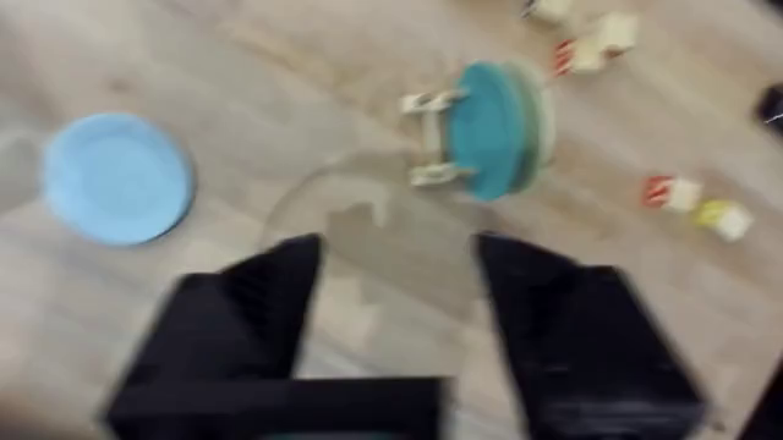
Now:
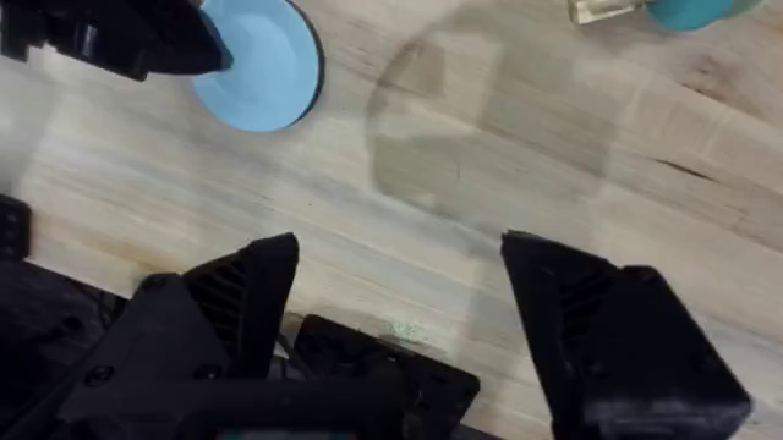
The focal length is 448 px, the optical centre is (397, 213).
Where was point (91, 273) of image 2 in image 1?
out of view
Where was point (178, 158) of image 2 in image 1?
[14, 267]
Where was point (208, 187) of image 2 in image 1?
[44, 300]
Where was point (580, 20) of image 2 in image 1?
[413, 182]
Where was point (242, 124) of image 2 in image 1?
[99, 238]
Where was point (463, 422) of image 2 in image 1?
out of view
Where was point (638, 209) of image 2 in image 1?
[464, 337]
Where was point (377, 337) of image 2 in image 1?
out of view
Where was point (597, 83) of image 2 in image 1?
[429, 230]
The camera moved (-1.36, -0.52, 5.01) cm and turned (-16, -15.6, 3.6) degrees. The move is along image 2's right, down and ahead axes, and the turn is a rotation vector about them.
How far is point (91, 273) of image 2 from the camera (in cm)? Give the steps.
Same point in image 1: out of view, so can't triangulate
Depth: about 47.7 cm
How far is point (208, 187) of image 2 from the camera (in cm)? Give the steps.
Same point in image 1: (44, 300)
Lens distortion: small
Corrected for the turn = (44, 300) rotated by (16, 15.6, -3.6) degrees = (216, 185)
Parallax in x = 216 - 208 = 8 px, too small to triangulate
Depth: about 42.6 cm
